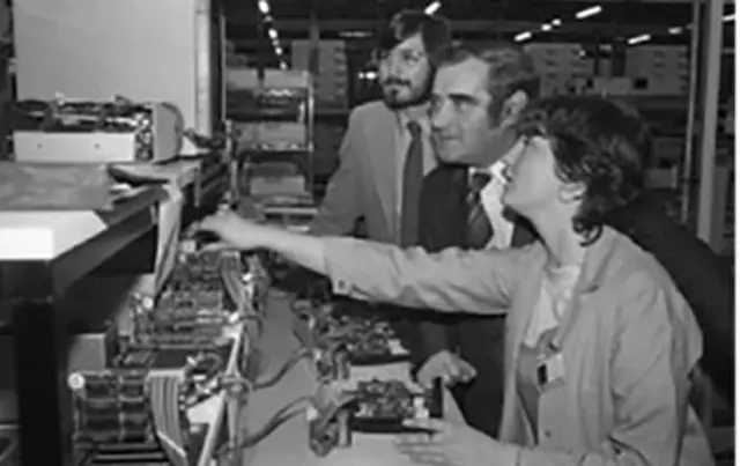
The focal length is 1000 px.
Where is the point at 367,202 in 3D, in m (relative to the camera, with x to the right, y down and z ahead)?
(-0.01, -0.10, 3.30)

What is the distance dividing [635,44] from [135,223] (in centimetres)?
519

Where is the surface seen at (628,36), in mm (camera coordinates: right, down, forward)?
(1554, -1182, 6020)

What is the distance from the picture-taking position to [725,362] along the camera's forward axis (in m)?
1.85

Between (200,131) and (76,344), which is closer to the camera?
(76,344)

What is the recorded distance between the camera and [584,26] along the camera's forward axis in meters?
6.05

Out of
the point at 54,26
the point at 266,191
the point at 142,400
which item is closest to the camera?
the point at 142,400

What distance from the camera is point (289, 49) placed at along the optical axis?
5762 millimetres

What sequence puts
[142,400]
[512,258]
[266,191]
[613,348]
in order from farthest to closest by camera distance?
[266,191]
[512,258]
[613,348]
[142,400]

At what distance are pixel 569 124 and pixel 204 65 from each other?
1351 mm

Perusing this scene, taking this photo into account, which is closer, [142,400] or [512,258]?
[142,400]

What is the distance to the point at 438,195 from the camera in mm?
2688

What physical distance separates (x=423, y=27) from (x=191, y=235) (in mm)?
1079

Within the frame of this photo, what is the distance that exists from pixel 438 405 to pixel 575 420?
594 mm

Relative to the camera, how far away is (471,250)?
7.15ft

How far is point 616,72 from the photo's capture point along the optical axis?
19.2 feet

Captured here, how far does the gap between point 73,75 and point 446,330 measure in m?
1.19

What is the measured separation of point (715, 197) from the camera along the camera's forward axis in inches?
177

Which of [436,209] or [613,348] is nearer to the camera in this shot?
[613,348]

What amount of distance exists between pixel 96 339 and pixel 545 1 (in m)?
4.86

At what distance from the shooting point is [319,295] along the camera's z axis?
3379 millimetres

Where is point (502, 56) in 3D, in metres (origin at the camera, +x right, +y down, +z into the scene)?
(0.32, -0.42, 2.40)

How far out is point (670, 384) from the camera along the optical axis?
1.58 metres
